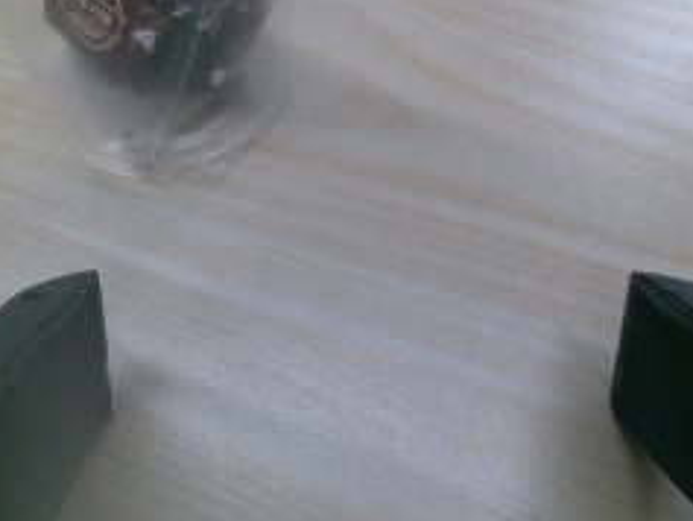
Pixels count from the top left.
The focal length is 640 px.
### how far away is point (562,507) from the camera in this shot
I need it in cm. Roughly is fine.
10 cm

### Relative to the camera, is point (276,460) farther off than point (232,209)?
no

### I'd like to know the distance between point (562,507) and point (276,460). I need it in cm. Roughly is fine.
4 cm

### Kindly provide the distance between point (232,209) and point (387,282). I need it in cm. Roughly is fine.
3 cm

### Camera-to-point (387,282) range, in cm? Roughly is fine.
12 cm

